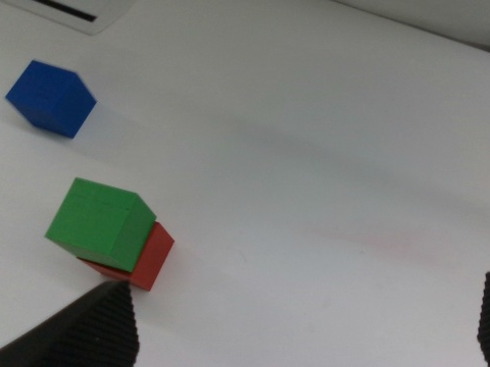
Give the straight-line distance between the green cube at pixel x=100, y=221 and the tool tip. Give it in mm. 251mm
